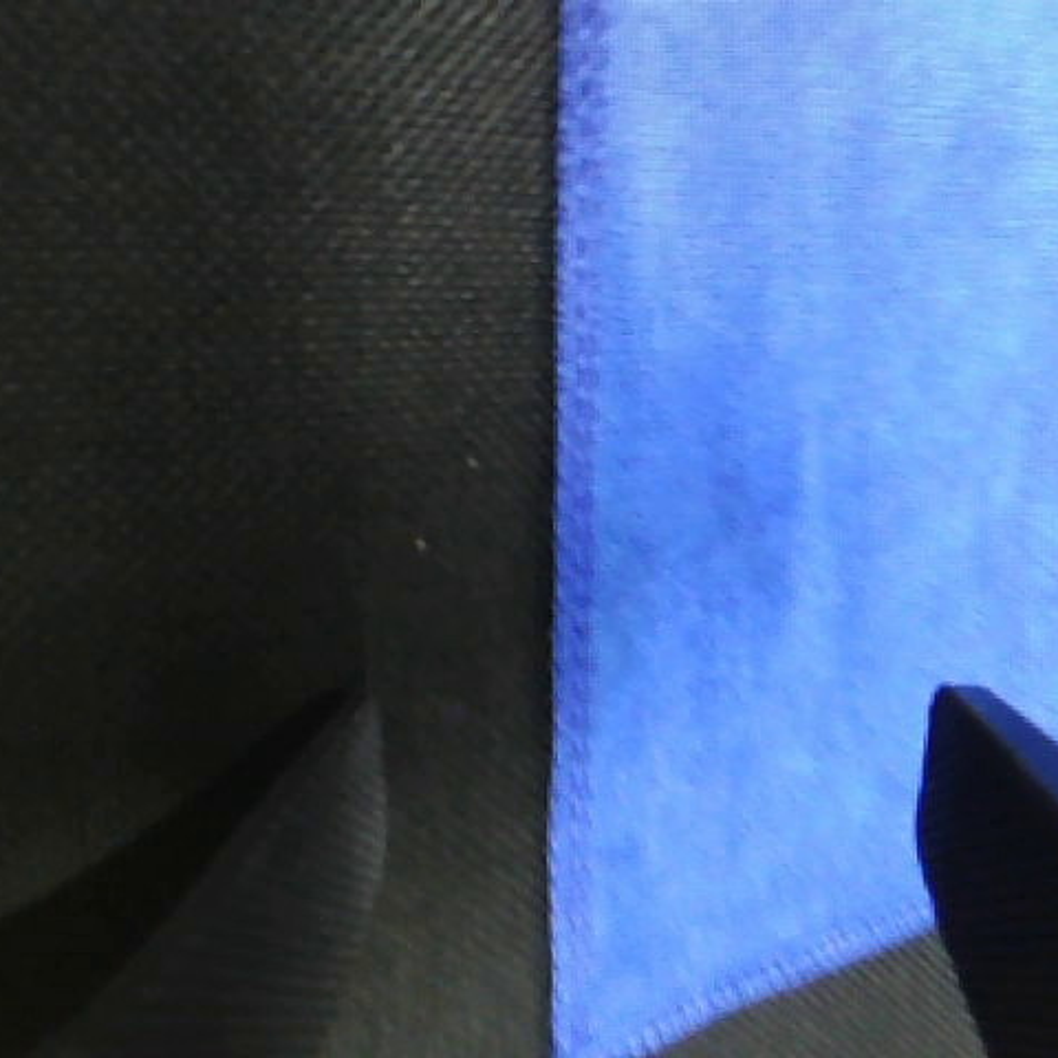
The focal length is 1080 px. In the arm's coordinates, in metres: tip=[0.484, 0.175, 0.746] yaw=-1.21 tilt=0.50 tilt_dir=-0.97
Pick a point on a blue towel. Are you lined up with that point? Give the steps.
Blue towel: at (959, 303)
Going straight down, the gripper lands at: (569, 692)
Gap right in the picture ≈ 0.064 m
Gap up in the picture ≈ 0.048 m
Picture right, in the arm's axes = (cos(yaw), sin(yaw)) = (cos(-1.21), sin(-1.21)) = (0.353, -0.936)
Picture up, in the arm's axes = (-sin(yaw), cos(yaw)) = (0.936, 0.353)
Move = gap right · picture right + gap up · picture up = 0.064 · (0.353, -0.936) + 0.048 · (0.936, 0.353) = (0.068, -0.043) m
Target = tip + move = (0.484, 0.175) + (0.068, -0.043) = (0.552, 0.132) m
Distance to move = √(0.068² + (-0.043)²) = 0.080 m
Lined up (within 0.02 m)? 0.080 ≥ 0.02, so no
